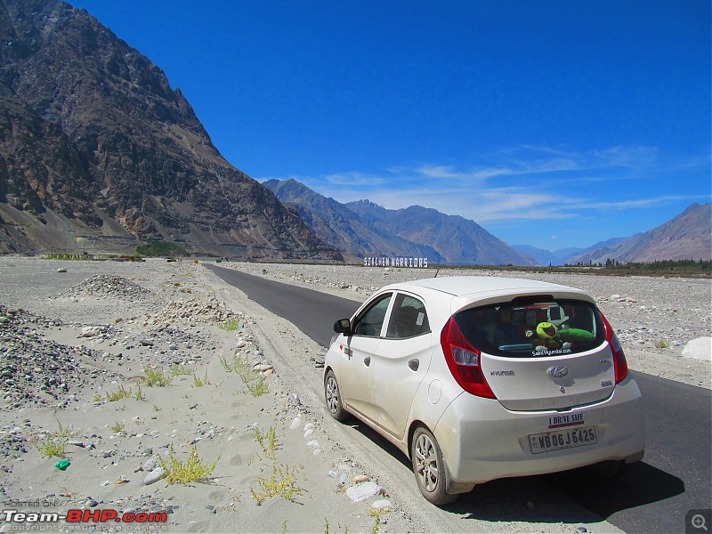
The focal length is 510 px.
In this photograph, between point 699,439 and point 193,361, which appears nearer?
point 699,439

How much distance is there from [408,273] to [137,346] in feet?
188

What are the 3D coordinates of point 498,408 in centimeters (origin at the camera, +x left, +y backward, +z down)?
(-111, -396, 111)

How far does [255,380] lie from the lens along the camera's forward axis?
877cm

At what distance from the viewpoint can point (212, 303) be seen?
18.6 m

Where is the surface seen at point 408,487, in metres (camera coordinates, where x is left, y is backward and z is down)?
(-0.48, -4.57, 1.98)

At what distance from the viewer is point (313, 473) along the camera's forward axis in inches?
194

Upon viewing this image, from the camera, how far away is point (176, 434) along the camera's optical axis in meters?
6.45

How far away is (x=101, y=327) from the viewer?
1359 centimetres

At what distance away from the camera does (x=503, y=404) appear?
3988mm

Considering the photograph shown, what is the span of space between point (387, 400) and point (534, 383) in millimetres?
1462

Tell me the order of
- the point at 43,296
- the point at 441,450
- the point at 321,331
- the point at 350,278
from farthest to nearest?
the point at 350,278
the point at 43,296
the point at 321,331
the point at 441,450

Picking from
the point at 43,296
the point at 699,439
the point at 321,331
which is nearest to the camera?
the point at 699,439

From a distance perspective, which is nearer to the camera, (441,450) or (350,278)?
(441,450)

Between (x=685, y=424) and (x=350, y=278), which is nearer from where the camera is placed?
(x=685, y=424)

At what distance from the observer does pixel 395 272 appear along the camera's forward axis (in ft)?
230

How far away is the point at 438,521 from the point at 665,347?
10167 mm

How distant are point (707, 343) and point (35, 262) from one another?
252ft

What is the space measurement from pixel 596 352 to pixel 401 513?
6.96 ft

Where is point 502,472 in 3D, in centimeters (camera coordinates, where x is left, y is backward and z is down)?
(-114, -395, 160)

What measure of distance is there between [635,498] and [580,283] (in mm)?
44711

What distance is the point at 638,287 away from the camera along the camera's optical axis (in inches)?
1571

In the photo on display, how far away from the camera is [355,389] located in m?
5.77
